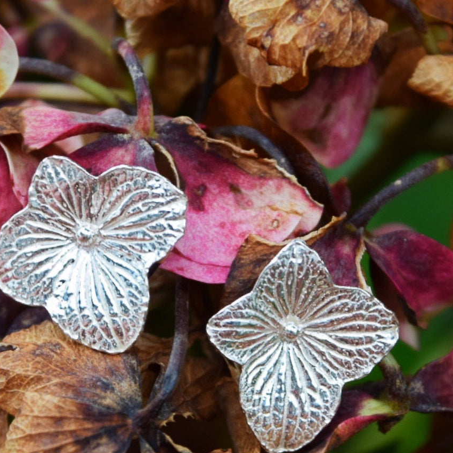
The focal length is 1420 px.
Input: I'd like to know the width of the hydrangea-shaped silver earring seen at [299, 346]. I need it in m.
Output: approximately 0.016 meters
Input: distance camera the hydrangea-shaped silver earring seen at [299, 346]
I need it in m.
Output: approximately 0.114 meters
